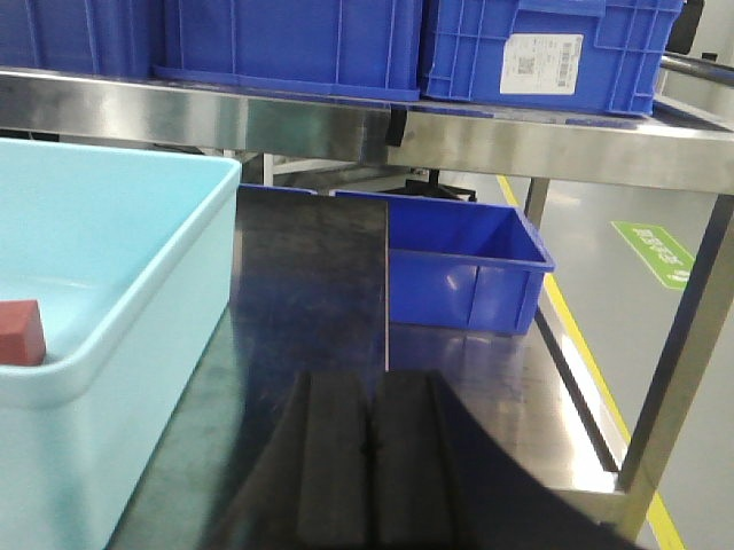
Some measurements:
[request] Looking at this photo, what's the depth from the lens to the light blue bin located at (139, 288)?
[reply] Roughly 21.9 cm.
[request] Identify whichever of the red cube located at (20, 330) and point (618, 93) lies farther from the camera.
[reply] I'd go with point (618, 93).
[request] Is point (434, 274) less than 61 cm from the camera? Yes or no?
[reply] no
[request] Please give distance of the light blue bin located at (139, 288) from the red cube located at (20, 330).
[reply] That's roughly 10.6 cm.
